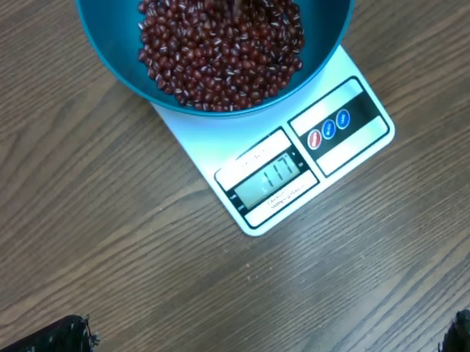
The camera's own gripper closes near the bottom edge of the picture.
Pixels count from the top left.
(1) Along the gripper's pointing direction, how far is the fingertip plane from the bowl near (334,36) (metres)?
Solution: 0.192 m from the fingertips.
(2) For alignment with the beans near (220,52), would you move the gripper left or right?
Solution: Left, that's it.
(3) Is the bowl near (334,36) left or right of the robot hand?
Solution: Going by the photo, right.
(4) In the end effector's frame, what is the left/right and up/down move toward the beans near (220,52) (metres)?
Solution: Move the gripper 0.038 m left and 0.055 m up.
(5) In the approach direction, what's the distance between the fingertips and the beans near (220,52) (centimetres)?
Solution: 21.8 cm more.
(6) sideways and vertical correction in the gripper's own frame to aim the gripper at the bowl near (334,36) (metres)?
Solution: To center the bowl near (334,36) on the tool axis, the gripper moves 0.040 m right and 0.066 m up.
